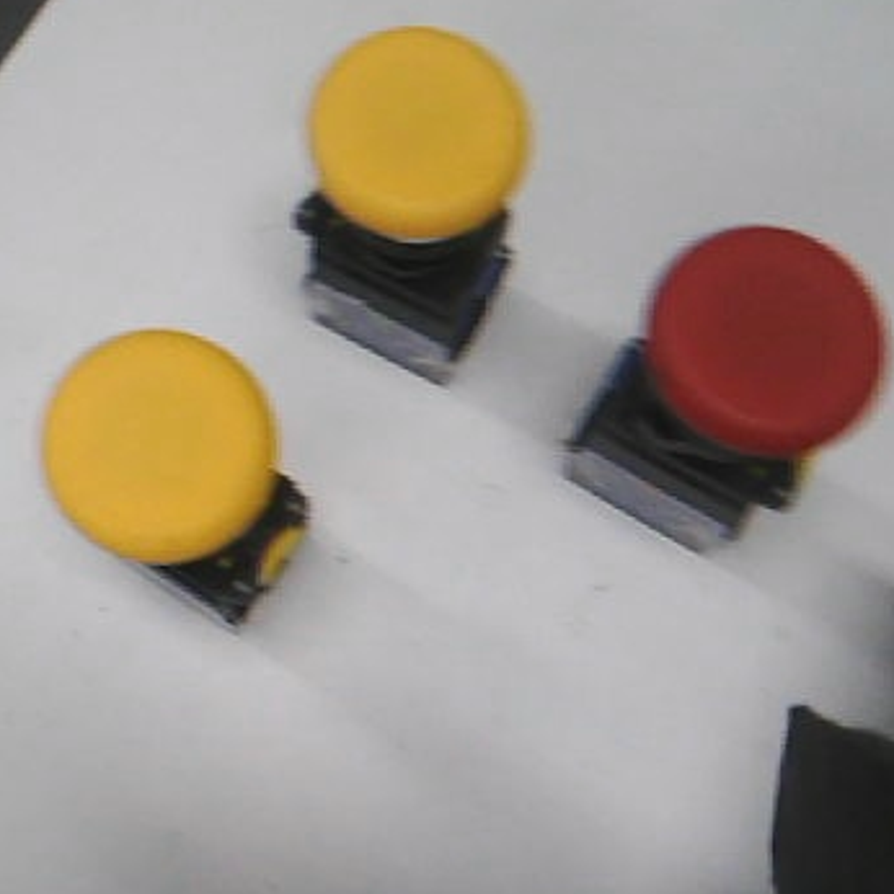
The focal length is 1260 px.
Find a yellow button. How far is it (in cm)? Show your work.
Position in the image: (419, 138)
Edge pixels: (311, 134), (528, 134)
Span in pixels = 528 - 311 = 217 px
True span ≈ 3.6 cm
Distance = focal length × true span / span in pixels = 1260 × 3.6 / 217 = 20.9 cm
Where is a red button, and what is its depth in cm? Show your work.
Position in the image: (766, 324)
Edge pixels: (649, 342), (882, 342)
Span in pixels = 882 - 649 = 233 px
True span ≈ 3.7 cm
Distance = focal length × true span / span in pixels = 1260 × 3.7 / 233 = 20.0 cm
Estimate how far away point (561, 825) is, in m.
0.257
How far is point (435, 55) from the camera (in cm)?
21.7
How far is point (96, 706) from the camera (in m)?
0.265
